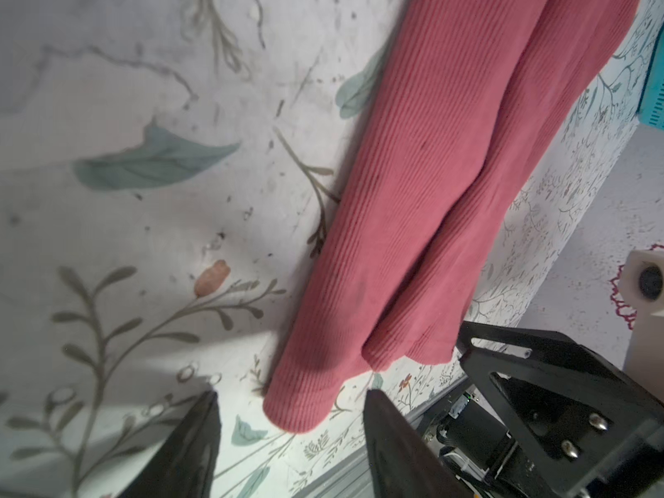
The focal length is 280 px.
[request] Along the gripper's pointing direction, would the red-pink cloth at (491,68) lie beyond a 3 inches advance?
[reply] No.
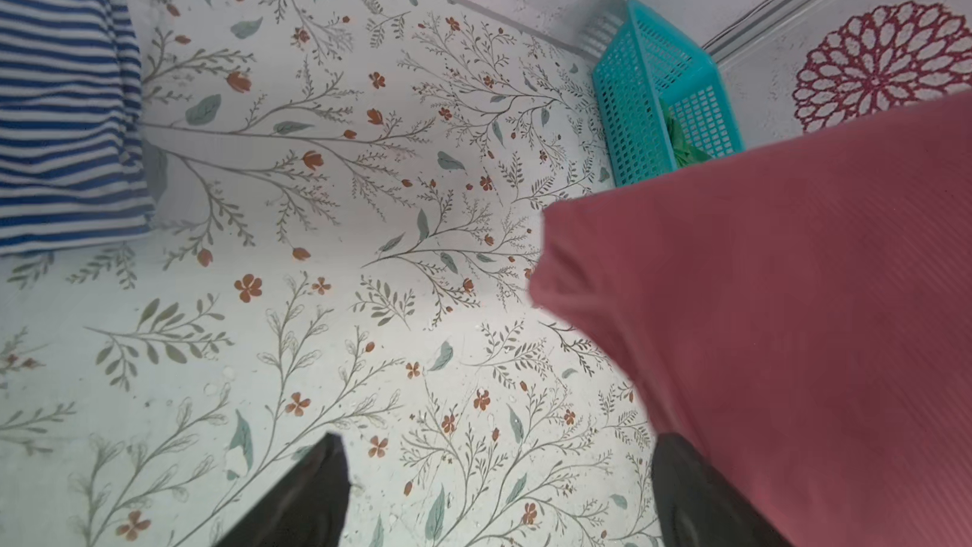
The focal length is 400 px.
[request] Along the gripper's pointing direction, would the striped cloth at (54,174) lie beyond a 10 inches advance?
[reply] No.
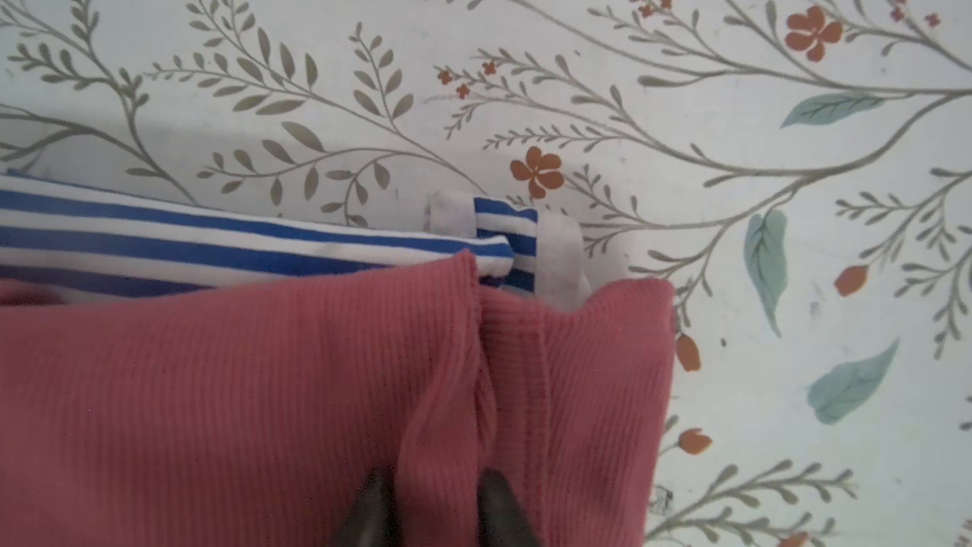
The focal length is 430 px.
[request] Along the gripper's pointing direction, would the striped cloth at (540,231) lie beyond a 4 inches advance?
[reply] No.
